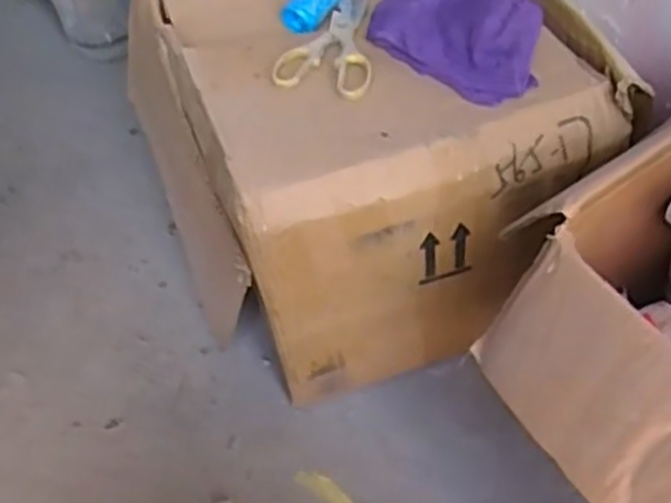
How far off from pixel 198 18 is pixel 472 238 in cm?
39.7

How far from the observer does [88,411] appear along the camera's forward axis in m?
0.931

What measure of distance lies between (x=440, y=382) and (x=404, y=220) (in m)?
0.260

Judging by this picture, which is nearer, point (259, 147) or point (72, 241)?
point (259, 147)

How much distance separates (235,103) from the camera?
770mm

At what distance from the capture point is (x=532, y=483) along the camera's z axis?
32.46 inches

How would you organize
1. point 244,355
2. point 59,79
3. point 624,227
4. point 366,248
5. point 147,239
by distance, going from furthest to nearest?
point 59,79 > point 147,239 > point 244,355 > point 366,248 > point 624,227

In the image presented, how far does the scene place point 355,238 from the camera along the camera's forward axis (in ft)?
2.387

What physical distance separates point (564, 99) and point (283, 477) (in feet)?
1.563

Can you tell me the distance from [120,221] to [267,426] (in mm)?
414

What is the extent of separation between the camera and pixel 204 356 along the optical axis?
3.178 ft

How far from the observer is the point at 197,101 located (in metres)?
0.782

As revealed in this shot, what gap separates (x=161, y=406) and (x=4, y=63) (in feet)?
2.768

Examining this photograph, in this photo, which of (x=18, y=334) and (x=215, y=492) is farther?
(x=18, y=334)

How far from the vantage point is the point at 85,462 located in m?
0.877

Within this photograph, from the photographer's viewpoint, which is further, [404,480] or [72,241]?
[72,241]

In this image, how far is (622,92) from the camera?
0.719 m

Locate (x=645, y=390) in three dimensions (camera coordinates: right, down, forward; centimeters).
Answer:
(20.4, 9.2, 52.6)

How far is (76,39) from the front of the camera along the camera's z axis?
1.423 metres

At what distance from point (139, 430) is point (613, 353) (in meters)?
0.560

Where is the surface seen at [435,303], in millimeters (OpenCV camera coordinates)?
(106, 55, 850)

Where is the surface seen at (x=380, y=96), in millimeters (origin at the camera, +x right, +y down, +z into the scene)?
(43, -149, 778)

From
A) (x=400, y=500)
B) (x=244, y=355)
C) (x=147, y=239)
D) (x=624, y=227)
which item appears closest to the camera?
(x=624, y=227)
